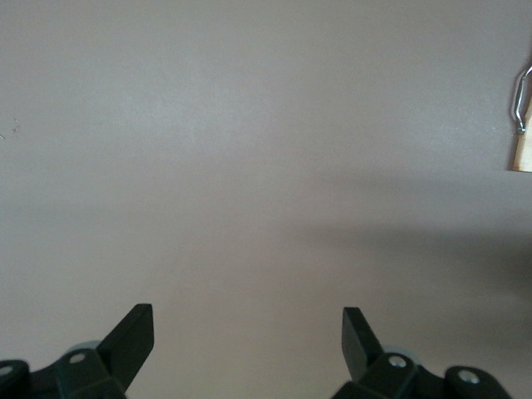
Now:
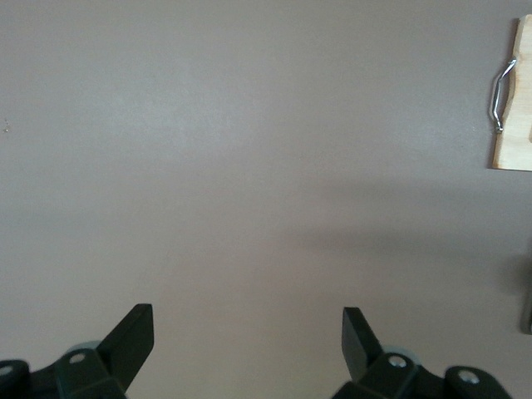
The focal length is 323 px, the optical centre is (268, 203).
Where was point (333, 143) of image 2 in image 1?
[347, 144]
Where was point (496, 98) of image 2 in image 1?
[519, 97]
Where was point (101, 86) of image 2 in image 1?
[110, 85]
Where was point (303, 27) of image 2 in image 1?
[317, 24]
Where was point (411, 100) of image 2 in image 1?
[428, 99]
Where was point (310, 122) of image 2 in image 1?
[323, 122]
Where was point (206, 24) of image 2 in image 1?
[217, 21]
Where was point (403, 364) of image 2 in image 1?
on the gripper
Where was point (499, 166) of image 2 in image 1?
[521, 168]
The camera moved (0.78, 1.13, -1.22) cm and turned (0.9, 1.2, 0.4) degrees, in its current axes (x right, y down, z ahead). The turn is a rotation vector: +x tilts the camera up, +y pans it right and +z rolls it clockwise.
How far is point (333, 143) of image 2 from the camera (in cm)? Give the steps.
Same point in image 1: (347, 144)
Lens distortion: small
Corrected for the turn = (347, 144) rotated by (-0.9, -1.2, -0.4) degrees = (339, 149)
Shift in x = 339 - 333 = 6 px, too small to triangulate
Depth by eye: about 55.3 cm
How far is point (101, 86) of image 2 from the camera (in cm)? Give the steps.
Same point in image 1: (110, 85)
Lens distortion: small
Corrected for the turn = (110, 85) rotated by (-0.9, -1.2, -0.4) degrees = (102, 91)
Shift in y = 91 - 86 = 5 px, too small to triangulate
Depth by eye: about 55.0 cm
